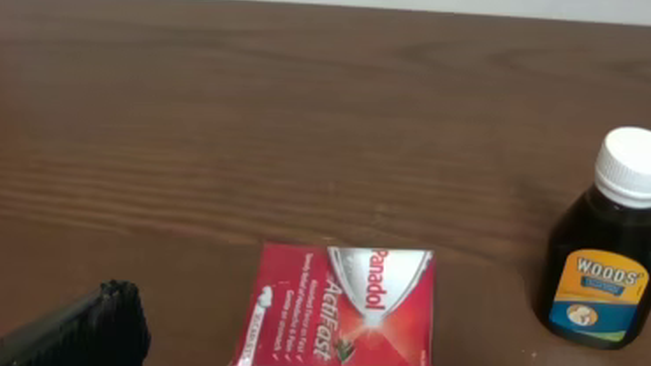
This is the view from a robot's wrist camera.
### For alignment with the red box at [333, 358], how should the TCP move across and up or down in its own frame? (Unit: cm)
left by 2.8 / down by 12.7

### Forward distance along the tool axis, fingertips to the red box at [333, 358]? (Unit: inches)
3.8

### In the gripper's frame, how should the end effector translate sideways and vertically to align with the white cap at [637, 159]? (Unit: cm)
right by 9.5 / down by 4.8

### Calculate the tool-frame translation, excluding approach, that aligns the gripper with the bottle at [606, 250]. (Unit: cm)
right by 8.9 / down by 9.2

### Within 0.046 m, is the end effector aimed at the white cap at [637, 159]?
no

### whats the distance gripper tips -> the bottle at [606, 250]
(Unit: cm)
17.7

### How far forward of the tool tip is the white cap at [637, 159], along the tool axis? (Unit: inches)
5.0

